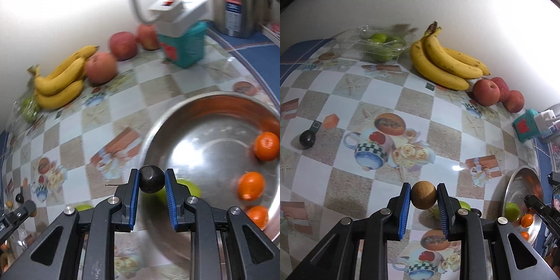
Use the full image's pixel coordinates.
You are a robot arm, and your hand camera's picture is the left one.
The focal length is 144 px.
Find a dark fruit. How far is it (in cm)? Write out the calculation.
Pixel: (151, 178)
Edge pixels: (151, 164), (152, 193)
Span in the image = √((152 - 151)² + (193 - 164)²) = 29 px
Physical span ≈ 2.6 cm
Depth = focal length × physical span / span in the image = 144 × 2.6 / 29 = 12.9 cm
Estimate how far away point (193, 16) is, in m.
0.166
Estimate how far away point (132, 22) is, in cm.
29.3
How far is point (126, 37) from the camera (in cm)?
27.4
